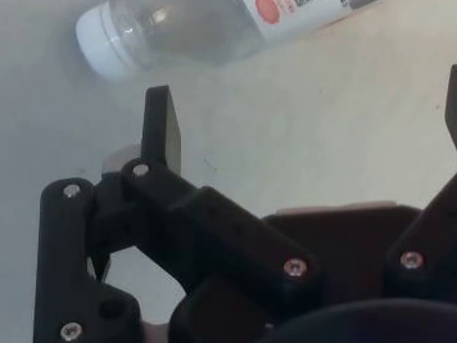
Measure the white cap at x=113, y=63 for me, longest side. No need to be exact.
3 centimetres
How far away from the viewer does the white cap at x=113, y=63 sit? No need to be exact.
33 centimetres
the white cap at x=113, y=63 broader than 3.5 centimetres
no
